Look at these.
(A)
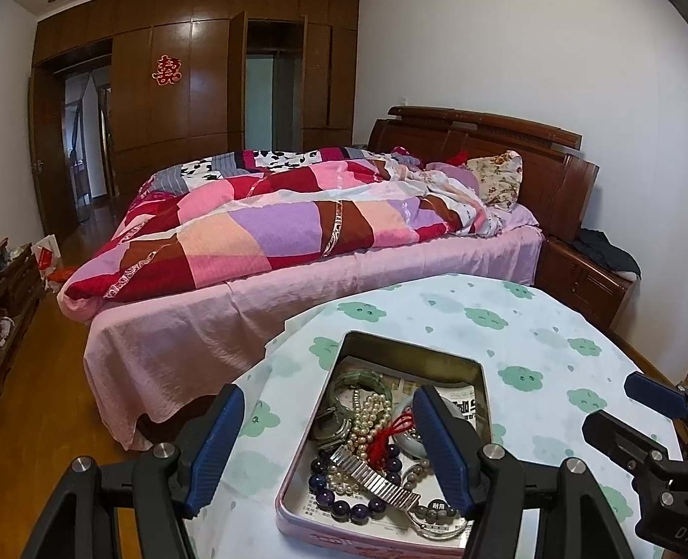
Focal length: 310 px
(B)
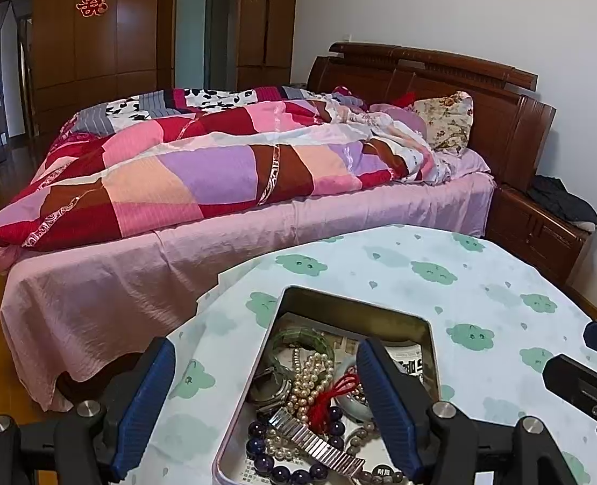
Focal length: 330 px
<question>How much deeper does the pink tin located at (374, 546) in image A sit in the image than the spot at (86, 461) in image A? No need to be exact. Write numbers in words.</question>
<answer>Three inches.</answer>
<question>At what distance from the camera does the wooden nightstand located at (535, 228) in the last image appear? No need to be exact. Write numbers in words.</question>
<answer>Fifty inches.</answer>
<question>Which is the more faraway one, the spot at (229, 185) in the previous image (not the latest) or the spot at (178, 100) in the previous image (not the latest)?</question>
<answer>The spot at (178, 100) in the previous image (not the latest).</answer>
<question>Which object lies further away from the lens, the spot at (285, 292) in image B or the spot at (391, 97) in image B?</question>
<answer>The spot at (391, 97) in image B.</answer>
